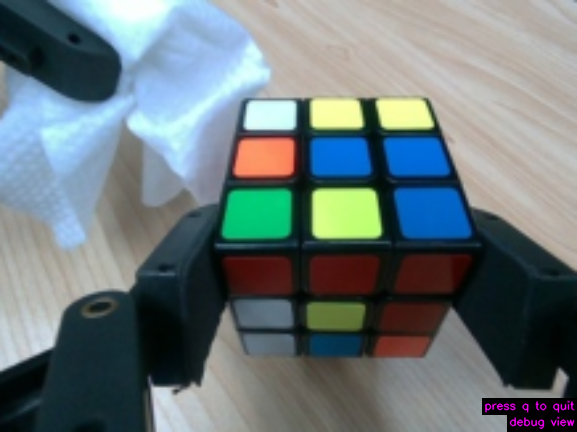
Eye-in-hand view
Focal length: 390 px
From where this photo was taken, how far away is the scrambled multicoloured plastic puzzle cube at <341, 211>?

7.4 cm

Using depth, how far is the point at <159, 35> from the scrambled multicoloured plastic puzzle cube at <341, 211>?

7.0 cm

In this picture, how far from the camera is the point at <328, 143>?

8.7 cm

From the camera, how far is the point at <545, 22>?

28.1 cm

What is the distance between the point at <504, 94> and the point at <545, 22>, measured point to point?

9.9 cm

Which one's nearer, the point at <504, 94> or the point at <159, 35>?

The point at <159, 35>

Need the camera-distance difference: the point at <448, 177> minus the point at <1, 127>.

-4.0 cm

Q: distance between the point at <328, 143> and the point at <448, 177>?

2.6 cm

